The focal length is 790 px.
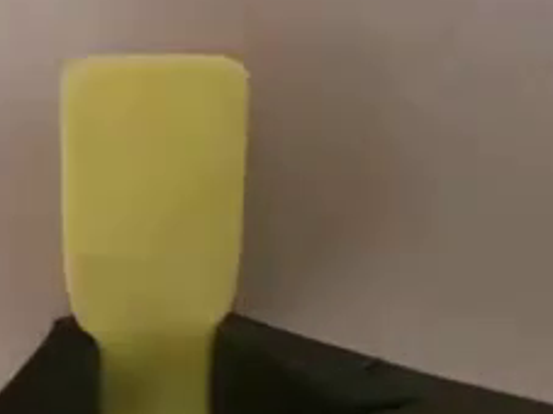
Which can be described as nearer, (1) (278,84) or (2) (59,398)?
(2) (59,398)

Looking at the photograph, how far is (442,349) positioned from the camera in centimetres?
11.6

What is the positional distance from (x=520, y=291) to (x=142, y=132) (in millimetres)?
56

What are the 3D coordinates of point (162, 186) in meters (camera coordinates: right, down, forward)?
(-0.013, -0.002, 0.089)

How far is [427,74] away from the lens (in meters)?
0.104

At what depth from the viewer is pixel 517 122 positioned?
0.107 metres

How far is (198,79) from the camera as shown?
8.8cm

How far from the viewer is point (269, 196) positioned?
0.107 m

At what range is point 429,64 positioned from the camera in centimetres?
10.4

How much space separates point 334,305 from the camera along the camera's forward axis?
0.112 meters

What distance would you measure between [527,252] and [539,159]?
0.012 meters

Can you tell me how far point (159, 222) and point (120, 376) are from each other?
19mm

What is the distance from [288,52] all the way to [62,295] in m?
0.045

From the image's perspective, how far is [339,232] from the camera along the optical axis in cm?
10.9

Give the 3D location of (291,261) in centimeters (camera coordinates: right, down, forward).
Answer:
(0.1, 0.7, 11.0)

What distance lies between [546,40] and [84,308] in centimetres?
6.3

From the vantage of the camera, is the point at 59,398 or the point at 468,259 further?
the point at 468,259

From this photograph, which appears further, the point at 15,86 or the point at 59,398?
the point at 15,86

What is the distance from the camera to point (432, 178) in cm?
10.8

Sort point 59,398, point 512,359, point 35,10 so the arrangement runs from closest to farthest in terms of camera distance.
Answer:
point 59,398 → point 35,10 → point 512,359

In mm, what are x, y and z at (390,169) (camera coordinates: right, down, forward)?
(14, -5, 107)

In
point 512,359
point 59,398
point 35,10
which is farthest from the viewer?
point 512,359
